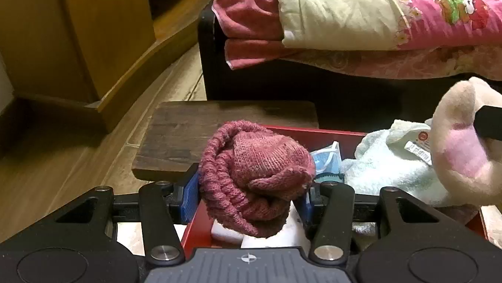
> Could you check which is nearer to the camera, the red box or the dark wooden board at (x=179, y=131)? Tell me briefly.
Pretty sure it's the red box.
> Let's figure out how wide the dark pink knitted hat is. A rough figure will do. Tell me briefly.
It's about 4 cm across.
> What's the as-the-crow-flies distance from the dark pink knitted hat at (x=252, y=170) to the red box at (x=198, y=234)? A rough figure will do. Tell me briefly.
Roughly 15 cm.
